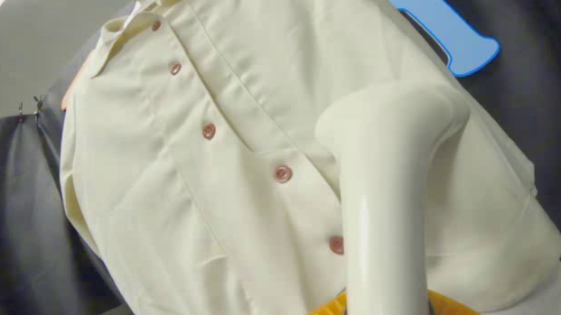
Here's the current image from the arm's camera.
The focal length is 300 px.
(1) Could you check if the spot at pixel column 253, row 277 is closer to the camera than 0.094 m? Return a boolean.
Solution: False
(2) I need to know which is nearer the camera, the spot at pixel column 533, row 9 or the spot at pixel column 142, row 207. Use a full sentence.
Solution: Checking the spot at pixel column 533, row 9 against the spot at pixel column 142, row 207, the one with less depth is the spot at pixel column 142, row 207.
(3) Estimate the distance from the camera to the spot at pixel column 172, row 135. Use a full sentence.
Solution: The spot at pixel column 172, row 135 appears at a camera distance of 0.266 m.
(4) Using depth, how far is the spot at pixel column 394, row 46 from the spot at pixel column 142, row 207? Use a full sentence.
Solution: In the real scene, the spot at pixel column 394, row 46 and the spot at pixel column 142, row 207 are separated by 0.278 m, point to point.
